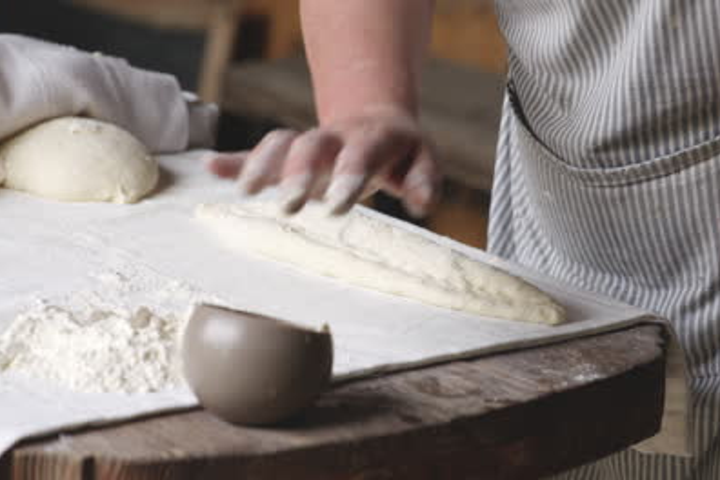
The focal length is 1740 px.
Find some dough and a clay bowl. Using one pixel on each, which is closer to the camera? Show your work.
Dough: at (377, 257), depth ~ 145.5 cm
Clay bowl: at (253, 364), depth ~ 113.2 cm
Depths: 113.2 < 145.5
Closer: clay bowl
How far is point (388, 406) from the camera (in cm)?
119.0
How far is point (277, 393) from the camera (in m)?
1.126
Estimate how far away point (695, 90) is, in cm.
149.6
